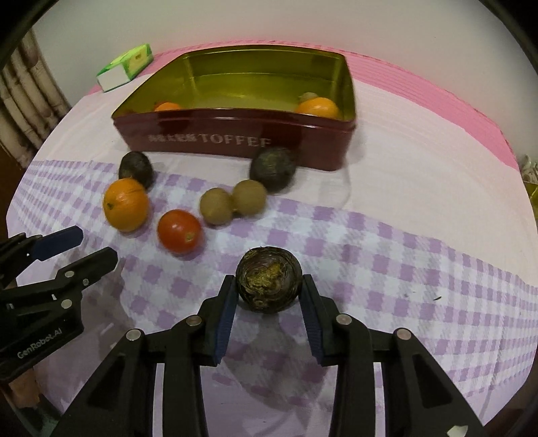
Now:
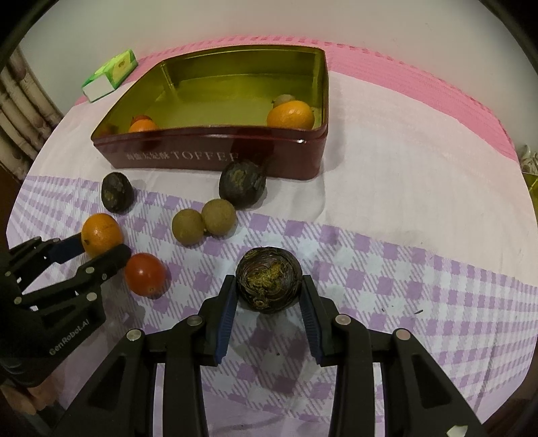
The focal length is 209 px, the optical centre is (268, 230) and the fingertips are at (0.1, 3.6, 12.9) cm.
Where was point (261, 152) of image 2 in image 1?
[291, 142]
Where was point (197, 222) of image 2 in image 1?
[227, 201]
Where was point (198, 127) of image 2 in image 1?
[230, 110]
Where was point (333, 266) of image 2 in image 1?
[361, 250]
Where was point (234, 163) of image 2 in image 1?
[266, 149]
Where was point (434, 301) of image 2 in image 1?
[450, 289]
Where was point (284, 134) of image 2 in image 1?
[316, 123]
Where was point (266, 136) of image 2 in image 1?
[299, 123]
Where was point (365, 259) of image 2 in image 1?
[389, 245]
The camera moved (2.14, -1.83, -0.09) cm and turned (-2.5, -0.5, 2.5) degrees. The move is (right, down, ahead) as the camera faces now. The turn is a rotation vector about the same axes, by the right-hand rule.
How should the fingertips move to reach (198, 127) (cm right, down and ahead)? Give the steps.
In image 1: (230, 110)
Lens distortion: too large to triangulate
Estimated depth ≈ 12.3 cm
Right of the camera ≈ -4.7 cm
Down from the camera ≈ -6.9 cm
From the fingertips = (right, down, depth) − fingertips = (-4.7, -6.9, 12.3) − (0.1, 3.6, 12.9) = (-4.8, -10.5, -0.6) cm
Between the fingers? no
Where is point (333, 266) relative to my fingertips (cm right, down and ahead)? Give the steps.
In image 1: (361, 250)
Lens distortion: too large to triangulate
Estimated depth ≈ 13.3 cm
Right of the camera ≈ 4.3 cm
Down from the camera ≈ 2.4 cm
From the fingertips = (right, down, depth) − fingertips = (4.3, 2.4, 13.3) − (0.1, 3.6, 12.9) = (4.2, -1.2, 0.4) cm
Between the fingers? maybe
